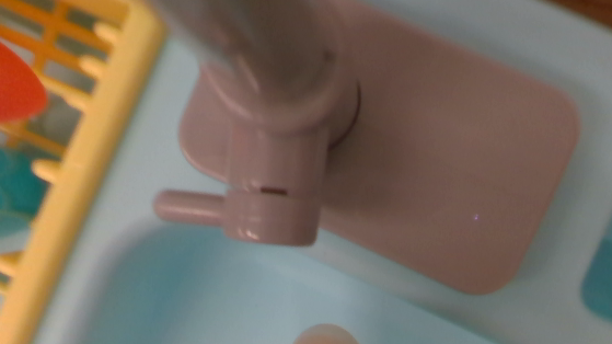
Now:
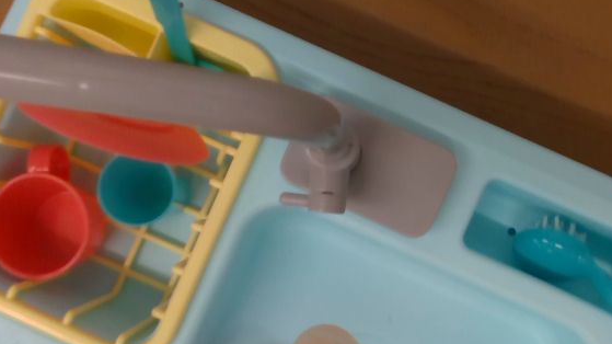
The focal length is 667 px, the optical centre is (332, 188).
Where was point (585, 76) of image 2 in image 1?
out of view
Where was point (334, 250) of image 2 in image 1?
[312, 300]
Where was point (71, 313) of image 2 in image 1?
out of view
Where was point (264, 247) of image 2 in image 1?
[180, 295]
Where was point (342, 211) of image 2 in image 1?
[308, 238]
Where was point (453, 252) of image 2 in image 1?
[565, 323]
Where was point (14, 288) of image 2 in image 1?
out of view
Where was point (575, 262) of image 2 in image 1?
out of view
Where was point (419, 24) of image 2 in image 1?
out of view
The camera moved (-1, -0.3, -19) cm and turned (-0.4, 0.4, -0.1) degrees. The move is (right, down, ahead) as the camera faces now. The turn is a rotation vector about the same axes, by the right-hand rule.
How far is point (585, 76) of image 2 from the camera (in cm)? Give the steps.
Match in image 1: out of view, so can't triangulate
Depth by eye: about 45.2 cm
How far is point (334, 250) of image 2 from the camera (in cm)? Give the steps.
Match in image 1: (312, 300)
Lens distortion: small
With the camera's turn undone = (312, 300) rotated by (0.4, -0.4, 0.1) degrees = (307, 295)
Shift in y = 295 - 250 = 45 px
Pixels from centre = 295 - 188 = 107 px
Depth = (focal length * move down - pixels from centre * move ahead) / shift = (667 * (-0.3) - 107 * (-19)) / 45 = (-200.1 - (-2033)) / 45 = 1832.9 / 45 = 40.7 cm
